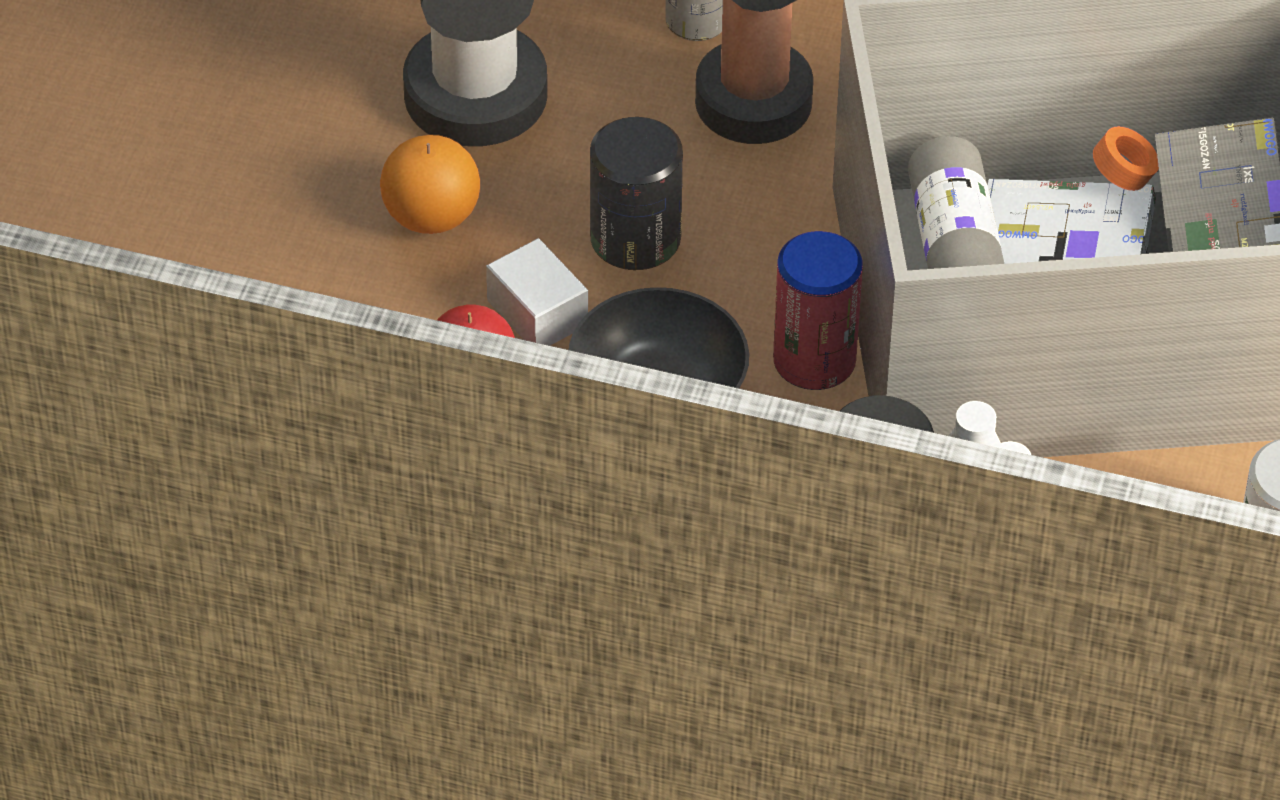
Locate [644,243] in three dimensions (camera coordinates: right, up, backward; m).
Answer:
(0.004, 0.126, -3.479)

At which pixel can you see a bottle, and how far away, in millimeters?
[953,204], 3432 millimeters

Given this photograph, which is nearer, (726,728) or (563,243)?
(726,728)

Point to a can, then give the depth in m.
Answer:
(636, 193), 3.433 m

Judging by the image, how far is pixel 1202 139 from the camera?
343.0cm

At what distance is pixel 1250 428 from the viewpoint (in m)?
3.383

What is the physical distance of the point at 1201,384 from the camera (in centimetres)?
333.6

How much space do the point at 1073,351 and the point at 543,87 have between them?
558 millimetres

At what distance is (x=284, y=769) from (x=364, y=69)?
2.094ft

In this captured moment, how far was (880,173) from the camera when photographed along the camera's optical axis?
3.279 m

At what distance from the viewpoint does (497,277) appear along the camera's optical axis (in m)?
3.445

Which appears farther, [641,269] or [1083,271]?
[641,269]

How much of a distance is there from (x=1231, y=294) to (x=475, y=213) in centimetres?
65.2

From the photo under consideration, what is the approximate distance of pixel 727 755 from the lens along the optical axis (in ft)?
10.409

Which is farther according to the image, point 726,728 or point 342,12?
point 342,12

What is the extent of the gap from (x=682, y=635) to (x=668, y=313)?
442 millimetres

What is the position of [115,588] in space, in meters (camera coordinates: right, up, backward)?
(-0.392, -0.141, -3.238)

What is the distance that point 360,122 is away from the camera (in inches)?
142.23

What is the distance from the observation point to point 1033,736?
3.048 meters
